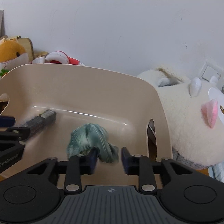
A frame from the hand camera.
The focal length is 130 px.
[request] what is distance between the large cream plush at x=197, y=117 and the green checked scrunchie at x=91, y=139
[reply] ~163 mm
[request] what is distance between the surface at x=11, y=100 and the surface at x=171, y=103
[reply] ~314 mm
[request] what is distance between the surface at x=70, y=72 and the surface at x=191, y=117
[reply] ~224 mm
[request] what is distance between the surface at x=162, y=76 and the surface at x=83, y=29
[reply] ~270 mm
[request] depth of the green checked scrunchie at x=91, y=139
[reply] ~133 mm
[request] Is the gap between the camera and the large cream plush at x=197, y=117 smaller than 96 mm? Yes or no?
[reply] No
